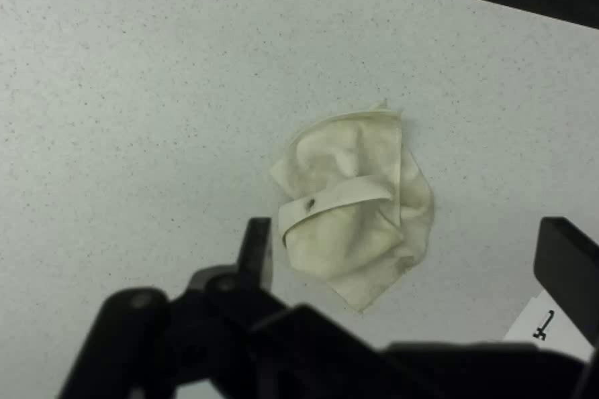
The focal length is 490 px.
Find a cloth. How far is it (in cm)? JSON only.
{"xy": [356, 217], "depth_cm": 47.0}
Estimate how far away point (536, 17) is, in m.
0.476
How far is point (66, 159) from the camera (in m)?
0.474
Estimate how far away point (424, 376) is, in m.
0.082
